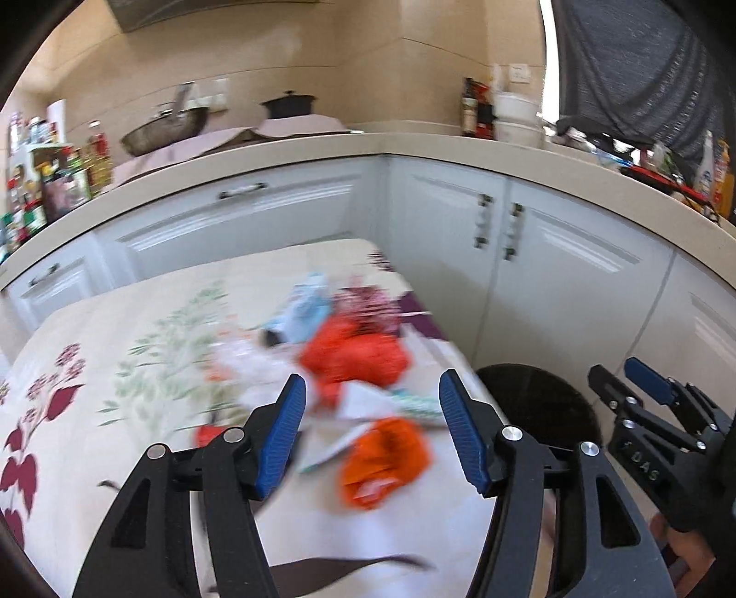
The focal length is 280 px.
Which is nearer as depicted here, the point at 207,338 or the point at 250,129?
the point at 207,338

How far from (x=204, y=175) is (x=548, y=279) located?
2.457 feet

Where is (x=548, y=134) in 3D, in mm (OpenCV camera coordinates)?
(647, -639, 734)

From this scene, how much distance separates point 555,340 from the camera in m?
0.484

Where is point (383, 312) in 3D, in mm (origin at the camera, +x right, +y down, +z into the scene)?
(9, 2, 209)

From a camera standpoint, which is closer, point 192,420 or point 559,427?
point 192,420

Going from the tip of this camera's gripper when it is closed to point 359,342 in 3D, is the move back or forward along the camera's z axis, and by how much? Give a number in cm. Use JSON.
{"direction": "forward", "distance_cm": 6.4}

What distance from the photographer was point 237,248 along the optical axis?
0.641 meters

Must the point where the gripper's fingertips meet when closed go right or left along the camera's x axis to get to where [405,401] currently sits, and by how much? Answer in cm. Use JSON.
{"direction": "right", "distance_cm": 2.2}

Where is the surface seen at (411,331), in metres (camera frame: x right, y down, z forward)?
(0.038, 0.022, 0.268)

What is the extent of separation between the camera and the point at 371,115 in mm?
879

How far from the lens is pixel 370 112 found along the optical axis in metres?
0.872

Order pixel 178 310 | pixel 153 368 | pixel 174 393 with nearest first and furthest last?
pixel 174 393 → pixel 153 368 → pixel 178 310

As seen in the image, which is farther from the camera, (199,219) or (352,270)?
(199,219)

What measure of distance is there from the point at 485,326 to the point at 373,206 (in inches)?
18.32

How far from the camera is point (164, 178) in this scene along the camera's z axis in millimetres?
444

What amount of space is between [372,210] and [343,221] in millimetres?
102

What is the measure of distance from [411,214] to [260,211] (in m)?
0.404

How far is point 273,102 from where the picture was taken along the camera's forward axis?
27.85 inches

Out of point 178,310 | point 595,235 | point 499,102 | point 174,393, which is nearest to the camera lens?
point 174,393

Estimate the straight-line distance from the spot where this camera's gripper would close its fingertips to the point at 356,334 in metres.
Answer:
0.077

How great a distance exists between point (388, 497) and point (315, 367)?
105 millimetres

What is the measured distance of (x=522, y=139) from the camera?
0.712 m

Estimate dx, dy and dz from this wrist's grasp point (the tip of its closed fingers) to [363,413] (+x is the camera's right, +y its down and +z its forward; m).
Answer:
(-0.005, 0.030, 0.036)

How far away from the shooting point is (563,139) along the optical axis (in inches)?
26.49

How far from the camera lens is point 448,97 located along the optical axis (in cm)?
77.5

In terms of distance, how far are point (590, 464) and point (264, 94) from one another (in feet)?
4.379
